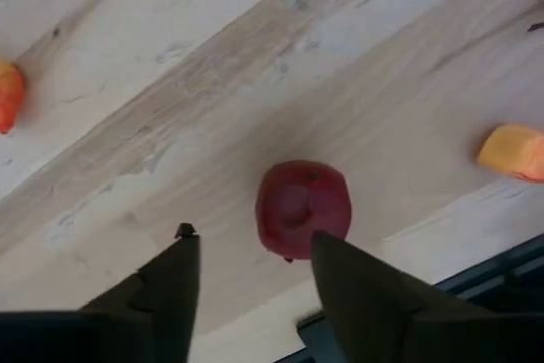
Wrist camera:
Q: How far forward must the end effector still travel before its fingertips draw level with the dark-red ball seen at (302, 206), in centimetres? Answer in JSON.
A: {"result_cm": 2.6}
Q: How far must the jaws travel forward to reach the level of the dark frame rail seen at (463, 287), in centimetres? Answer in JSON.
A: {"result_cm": 6.3}
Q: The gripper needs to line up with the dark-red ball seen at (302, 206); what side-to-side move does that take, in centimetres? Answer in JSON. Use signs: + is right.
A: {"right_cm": 2.2}
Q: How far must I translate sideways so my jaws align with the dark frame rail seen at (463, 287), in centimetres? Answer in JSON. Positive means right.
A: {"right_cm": 13.2}
